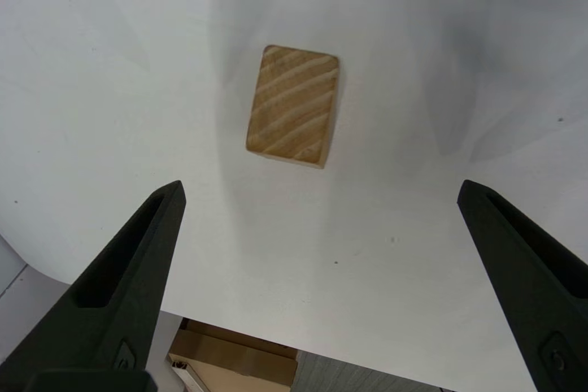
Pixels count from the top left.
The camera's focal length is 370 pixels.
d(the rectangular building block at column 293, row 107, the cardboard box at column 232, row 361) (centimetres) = 85.5
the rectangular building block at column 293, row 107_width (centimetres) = 2.7
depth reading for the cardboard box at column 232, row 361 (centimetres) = 86.0
